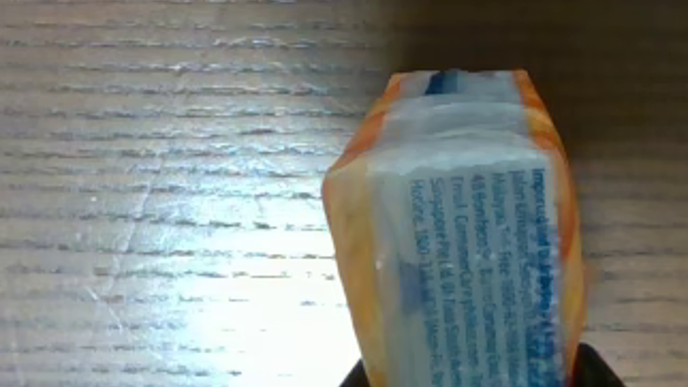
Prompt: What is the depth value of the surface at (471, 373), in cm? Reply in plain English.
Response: The surface at (471, 373) appears at a camera distance of 7.4 centimetres.

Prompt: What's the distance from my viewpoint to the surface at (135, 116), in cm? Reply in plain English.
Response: The camera is separated from the surface at (135, 116) by 12.9 centimetres.

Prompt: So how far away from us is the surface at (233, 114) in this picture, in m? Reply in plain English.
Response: Looking through the camera, the surface at (233, 114) is about 0.126 metres away.

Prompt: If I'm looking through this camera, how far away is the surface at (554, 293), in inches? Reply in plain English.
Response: The surface at (554, 293) sits 2.8 inches from the camera.

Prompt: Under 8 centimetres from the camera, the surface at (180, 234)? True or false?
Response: false

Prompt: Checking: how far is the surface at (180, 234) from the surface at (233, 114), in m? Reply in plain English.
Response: A string stretched from the surface at (180, 234) to the surface at (233, 114) would measure 0.025 metres.

